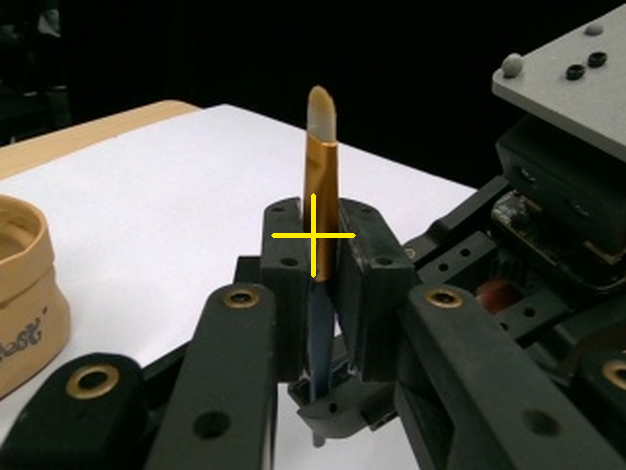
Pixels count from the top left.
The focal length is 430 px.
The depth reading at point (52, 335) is 21.2 cm.
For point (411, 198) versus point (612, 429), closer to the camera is point (612, 429).
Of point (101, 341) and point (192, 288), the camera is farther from point (192, 288).
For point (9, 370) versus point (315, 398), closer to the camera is point (315, 398).
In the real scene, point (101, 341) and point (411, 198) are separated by 32.6 cm, point to point.
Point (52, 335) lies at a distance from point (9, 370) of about 2.5 cm.
